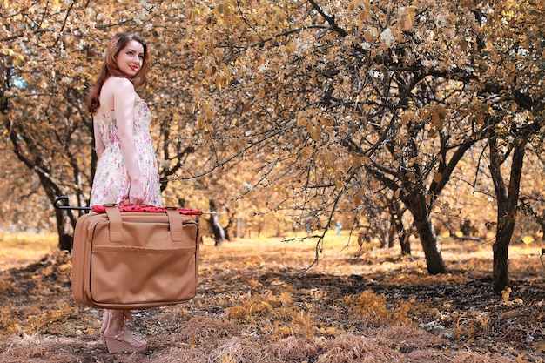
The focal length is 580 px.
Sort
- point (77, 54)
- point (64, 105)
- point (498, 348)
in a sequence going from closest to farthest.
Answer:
point (498, 348)
point (77, 54)
point (64, 105)

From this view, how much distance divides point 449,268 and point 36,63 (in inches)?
274

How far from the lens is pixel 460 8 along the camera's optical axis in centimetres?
463

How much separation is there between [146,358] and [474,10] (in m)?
4.43

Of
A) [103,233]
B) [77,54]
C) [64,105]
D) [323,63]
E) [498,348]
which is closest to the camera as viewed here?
[103,233]

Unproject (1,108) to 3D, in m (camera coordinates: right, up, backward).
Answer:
(-4.21, 1.14, -8.98)

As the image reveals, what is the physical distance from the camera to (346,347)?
358cm

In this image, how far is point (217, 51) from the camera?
3.66 meters

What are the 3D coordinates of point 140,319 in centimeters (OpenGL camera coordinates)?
(-119, -124, -523)

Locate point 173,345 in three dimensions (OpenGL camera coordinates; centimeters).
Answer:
(-70, -117, -412)

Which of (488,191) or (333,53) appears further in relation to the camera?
(488,191)

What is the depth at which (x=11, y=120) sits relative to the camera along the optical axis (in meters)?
8.97

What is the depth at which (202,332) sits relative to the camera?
4340 mm

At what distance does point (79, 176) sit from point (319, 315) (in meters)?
8.50

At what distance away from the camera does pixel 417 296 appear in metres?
6.80

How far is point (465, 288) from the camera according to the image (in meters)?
7.16

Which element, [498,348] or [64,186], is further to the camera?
[64,186]

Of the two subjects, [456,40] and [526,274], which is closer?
[456,40]

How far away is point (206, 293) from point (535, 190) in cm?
1039

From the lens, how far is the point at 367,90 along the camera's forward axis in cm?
648

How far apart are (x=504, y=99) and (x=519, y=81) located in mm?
360

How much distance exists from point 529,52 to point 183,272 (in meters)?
3.27

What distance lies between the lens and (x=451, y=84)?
7.35 metres
